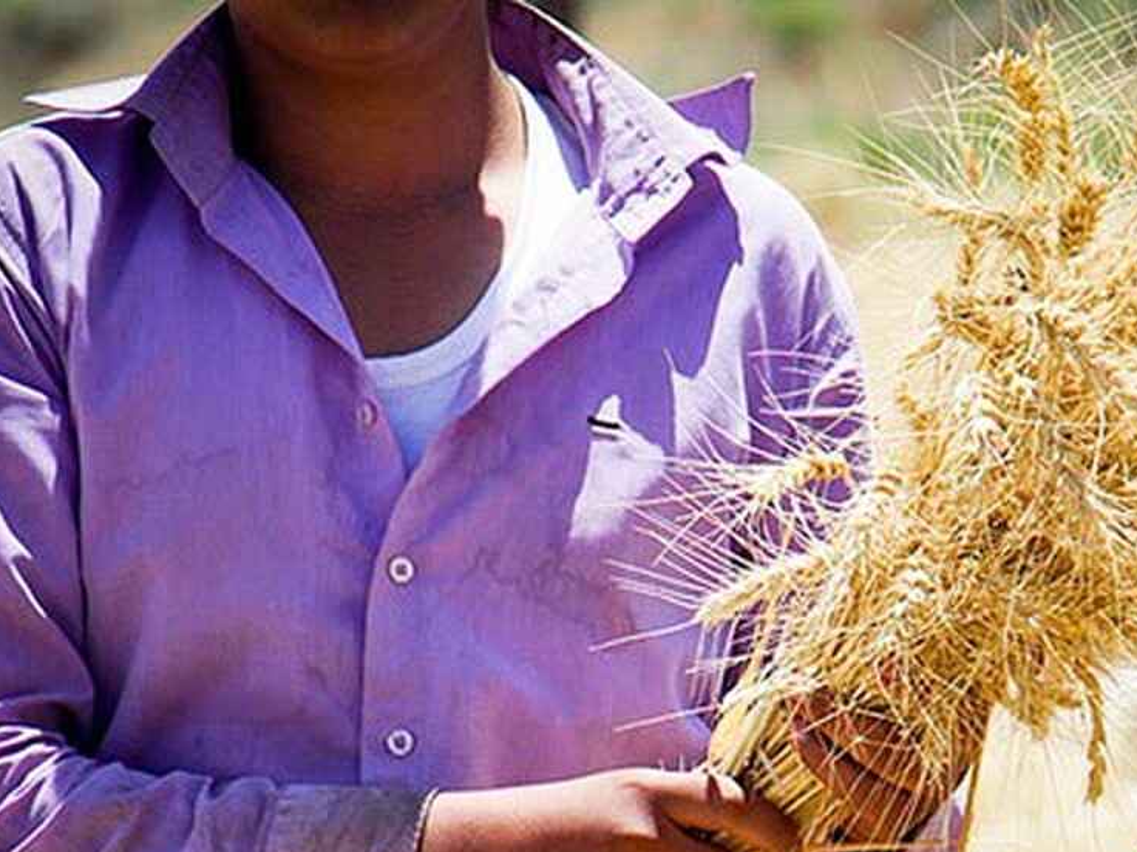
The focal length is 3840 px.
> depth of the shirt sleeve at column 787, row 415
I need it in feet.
5.5 ft
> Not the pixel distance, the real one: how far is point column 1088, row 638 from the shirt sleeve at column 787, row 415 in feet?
0.5 ft
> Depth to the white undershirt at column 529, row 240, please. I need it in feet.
5.6 ft
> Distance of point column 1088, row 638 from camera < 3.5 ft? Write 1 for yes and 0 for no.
0
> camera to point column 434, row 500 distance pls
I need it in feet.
5.4 ft
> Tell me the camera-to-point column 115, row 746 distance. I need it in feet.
5.4 ft
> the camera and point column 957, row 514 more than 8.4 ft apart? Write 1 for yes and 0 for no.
0
